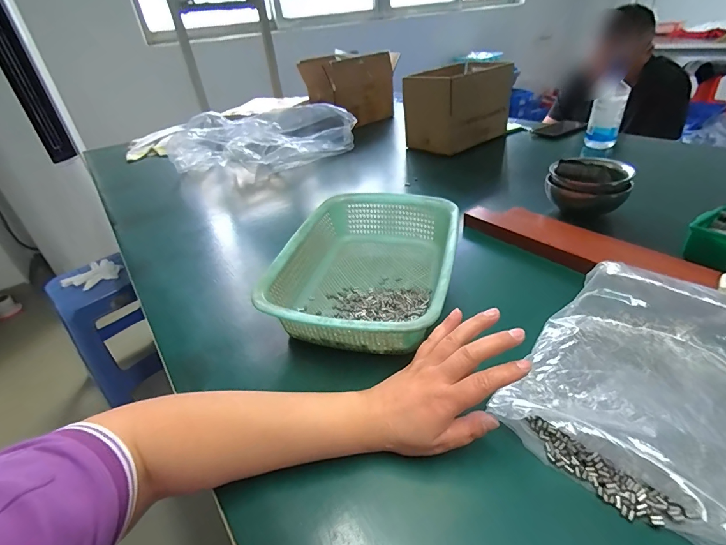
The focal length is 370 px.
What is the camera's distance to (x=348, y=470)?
1.032 ft

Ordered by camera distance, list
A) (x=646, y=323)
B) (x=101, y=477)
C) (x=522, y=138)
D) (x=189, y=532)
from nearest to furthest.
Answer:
(x=101, y=477)
(x=646, y=323)
(x=522, y=138)
(x=189, y=532)

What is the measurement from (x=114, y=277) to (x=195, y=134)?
23.56 inches

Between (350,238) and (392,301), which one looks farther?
(350,238)

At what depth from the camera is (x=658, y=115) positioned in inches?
52.81

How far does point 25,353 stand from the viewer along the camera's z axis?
1.93 metres

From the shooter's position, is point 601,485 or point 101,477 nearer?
point 101,477

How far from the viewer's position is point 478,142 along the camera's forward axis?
1049 millimetres

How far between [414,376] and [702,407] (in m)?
0.25

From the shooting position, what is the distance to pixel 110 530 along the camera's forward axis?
0.24 metres

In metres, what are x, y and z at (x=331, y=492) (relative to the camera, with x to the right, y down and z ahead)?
(-0.026, 0.180, 0.302)

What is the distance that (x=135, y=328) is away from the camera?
5.238ft

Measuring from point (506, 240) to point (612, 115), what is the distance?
20.83 inches

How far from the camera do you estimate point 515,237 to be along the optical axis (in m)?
0.65

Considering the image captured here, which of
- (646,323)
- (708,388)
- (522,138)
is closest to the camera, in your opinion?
(708,388)

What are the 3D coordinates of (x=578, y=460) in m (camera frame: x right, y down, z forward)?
(0.181, 0.158, 0.311)

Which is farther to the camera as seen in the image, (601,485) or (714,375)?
(714,375)

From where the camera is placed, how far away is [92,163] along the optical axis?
1.26m

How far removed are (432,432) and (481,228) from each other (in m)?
0.46

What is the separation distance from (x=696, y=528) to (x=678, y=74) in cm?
155.9

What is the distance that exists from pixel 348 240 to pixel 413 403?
36.7 centimetres

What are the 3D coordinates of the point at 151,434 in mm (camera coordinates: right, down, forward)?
(-160, 123, 280)

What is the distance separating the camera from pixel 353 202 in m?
0.61
